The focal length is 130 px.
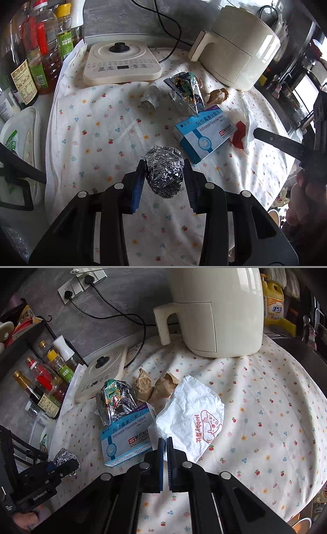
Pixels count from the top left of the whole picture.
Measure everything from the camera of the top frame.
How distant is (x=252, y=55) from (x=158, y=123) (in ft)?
1.055

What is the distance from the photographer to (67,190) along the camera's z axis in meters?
0.108

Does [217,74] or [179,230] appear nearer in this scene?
[179,230]

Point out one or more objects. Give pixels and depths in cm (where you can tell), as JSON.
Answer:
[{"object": "floral cloth", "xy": [102, 127], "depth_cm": 17.6}, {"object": "crumpled foil ball", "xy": [164, 174], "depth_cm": 9.2}, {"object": "white lidded tub", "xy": [22, 133]}, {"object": "small white scrap", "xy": [150, 98], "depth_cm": 20.2}]

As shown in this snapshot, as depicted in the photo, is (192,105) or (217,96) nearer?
(192,105)

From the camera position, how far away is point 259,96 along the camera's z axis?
1.250 ft

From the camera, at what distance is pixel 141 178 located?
91mm

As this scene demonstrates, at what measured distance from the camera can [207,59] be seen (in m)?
0.337

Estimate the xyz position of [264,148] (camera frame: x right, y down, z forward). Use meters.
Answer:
(0.263, 0.045, 0.246)

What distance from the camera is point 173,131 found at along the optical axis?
197 millimetres

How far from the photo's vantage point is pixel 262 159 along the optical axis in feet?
0.733

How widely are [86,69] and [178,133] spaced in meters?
0.221

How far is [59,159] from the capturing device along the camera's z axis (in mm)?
124

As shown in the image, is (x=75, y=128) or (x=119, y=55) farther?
(x=119, y=55)

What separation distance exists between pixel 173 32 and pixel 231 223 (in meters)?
0.539

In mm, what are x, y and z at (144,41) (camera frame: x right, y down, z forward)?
(-64, -302, 346)

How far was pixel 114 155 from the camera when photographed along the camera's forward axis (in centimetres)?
15.9

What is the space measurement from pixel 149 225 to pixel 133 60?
1.012ft
